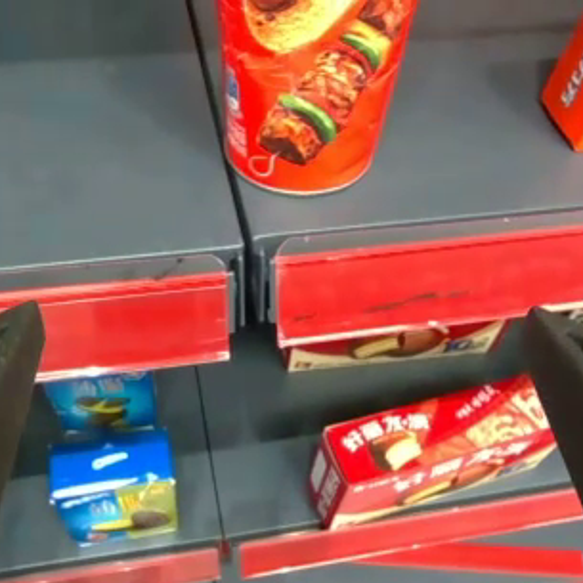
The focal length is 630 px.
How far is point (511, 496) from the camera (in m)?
0.63
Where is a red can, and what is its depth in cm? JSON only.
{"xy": [314, 50], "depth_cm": 21.0}
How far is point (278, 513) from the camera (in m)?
0.61
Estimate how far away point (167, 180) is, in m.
0.27
